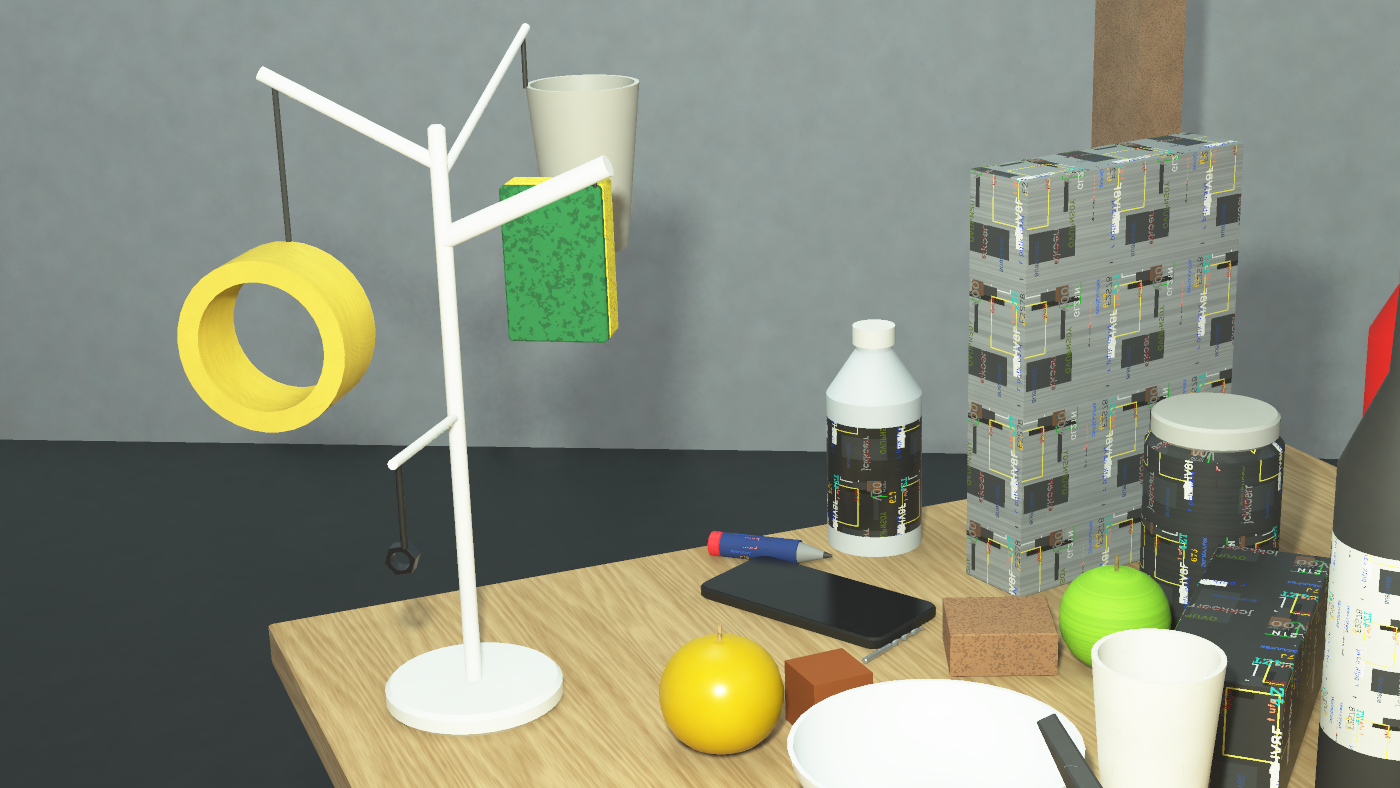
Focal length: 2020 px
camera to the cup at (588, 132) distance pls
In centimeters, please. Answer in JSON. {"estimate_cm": 128}
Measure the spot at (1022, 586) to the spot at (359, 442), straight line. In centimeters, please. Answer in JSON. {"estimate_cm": 296}
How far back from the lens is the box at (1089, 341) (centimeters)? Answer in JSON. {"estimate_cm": 133}
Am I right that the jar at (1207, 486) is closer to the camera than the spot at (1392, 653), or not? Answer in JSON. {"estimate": false}
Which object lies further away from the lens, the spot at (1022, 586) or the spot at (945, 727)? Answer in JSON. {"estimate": "spot at (1022, 586)"}
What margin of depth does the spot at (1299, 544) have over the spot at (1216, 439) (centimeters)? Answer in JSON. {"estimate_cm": 19}
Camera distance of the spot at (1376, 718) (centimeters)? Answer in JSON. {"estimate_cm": 104}
